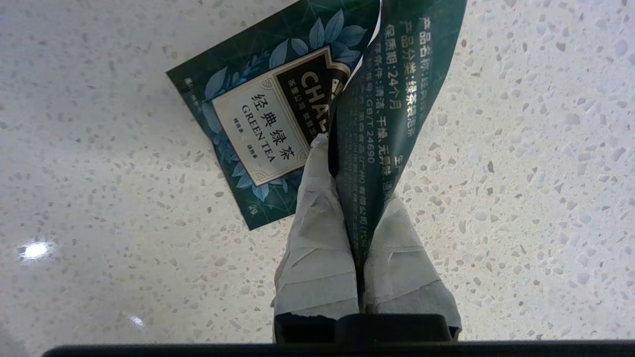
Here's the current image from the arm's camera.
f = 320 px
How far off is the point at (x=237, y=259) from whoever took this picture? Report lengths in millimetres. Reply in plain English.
The distance between the lens and the point at (x=237, y=259) is 141 millimetres.

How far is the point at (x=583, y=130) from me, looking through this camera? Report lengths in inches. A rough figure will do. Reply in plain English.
Looking through the camera, the point at (x=583, y=130) is about 5 inches away.

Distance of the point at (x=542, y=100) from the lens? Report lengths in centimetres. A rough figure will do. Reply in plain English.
Measured from the camera, the point at (x=542, y=100) is 12 centimetres away.

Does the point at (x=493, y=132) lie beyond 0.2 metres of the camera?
no

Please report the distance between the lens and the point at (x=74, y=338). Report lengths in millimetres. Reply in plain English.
The point at (x=74, y=338) sits 157 millimetres from the camera.

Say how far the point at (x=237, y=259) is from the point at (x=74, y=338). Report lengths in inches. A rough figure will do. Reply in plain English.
The 3D distance between the point at (x=237, y=259) and the point at (x=74, y=338) comes to 4 inches.

